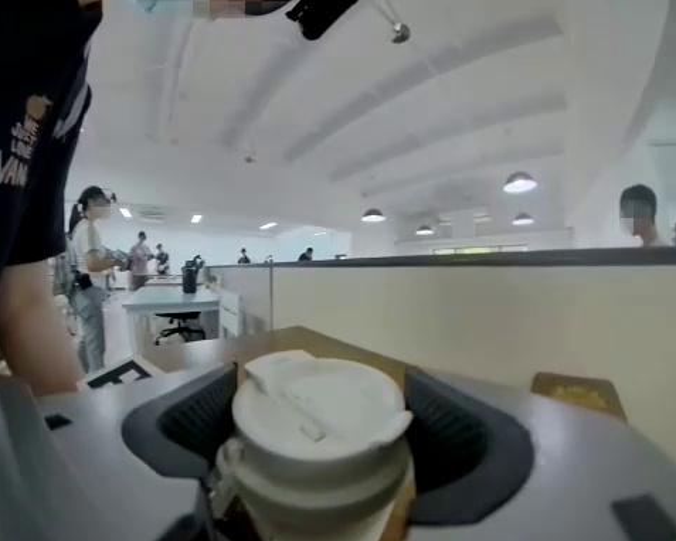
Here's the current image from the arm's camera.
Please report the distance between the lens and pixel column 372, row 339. Looks like 25.0 inches.
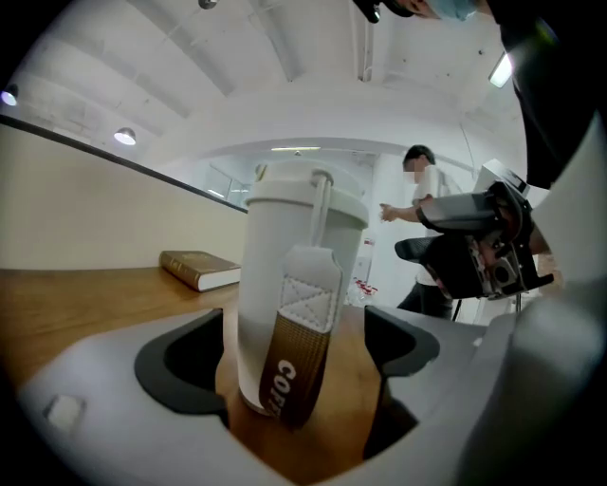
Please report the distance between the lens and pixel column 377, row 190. Looks like 94.7 inches.
